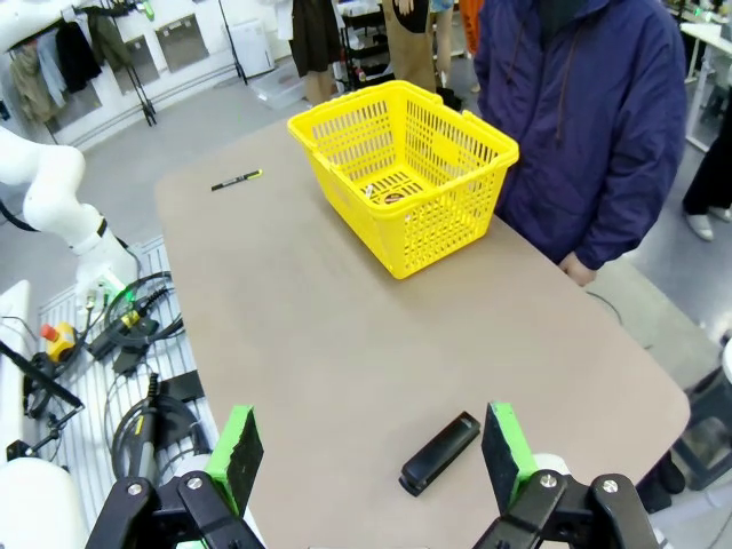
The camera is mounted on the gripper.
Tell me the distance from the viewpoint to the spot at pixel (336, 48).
About 85.5 inches.

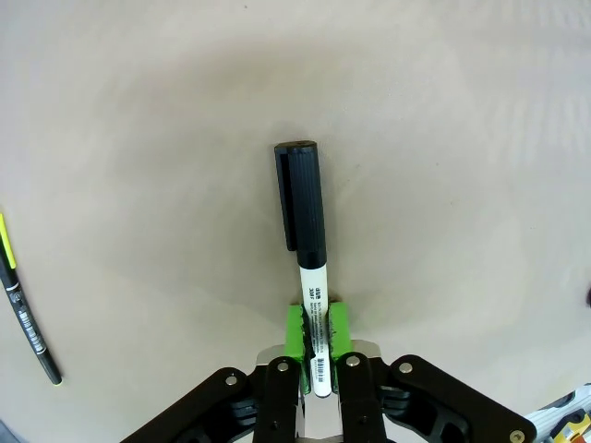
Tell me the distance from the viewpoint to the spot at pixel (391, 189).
About 5.3 inches.

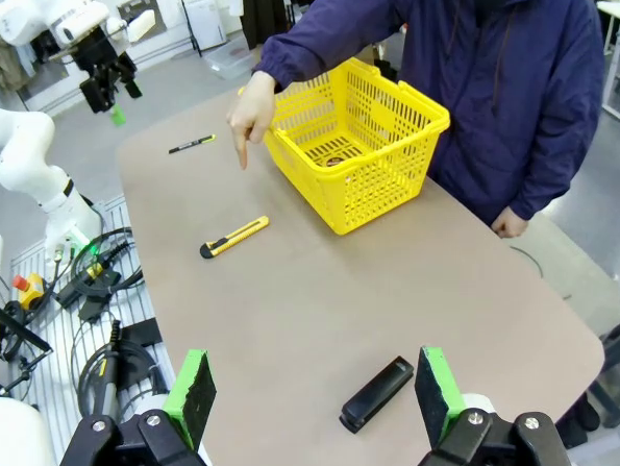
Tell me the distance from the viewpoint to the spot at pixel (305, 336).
About 22.3 inches.

